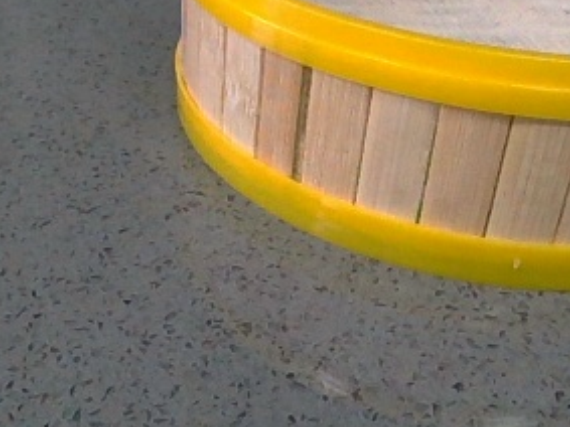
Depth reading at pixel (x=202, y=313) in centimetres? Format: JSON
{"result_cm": 20.6}
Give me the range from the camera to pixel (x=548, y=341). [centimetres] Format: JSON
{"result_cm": 20.9}
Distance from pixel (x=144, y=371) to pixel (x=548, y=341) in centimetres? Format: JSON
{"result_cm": 10.1}
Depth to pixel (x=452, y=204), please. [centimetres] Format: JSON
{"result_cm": 21.2}
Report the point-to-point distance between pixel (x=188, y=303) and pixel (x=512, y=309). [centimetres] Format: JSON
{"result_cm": 8.5}
